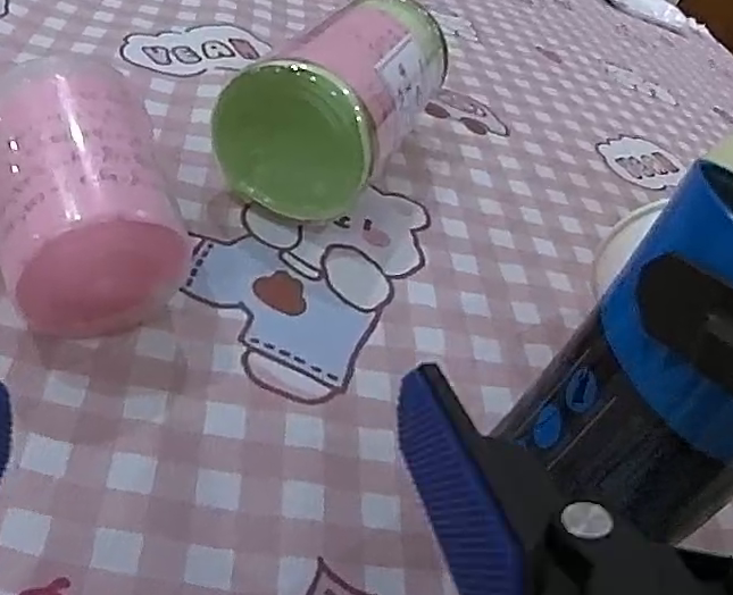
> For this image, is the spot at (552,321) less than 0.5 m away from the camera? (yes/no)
yes
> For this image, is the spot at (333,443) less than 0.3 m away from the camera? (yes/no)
yes
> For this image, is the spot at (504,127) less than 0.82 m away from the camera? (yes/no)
yes
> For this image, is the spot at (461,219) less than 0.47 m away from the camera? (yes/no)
yes
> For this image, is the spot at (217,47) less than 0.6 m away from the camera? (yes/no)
yes
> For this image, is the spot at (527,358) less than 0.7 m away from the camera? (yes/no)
yes
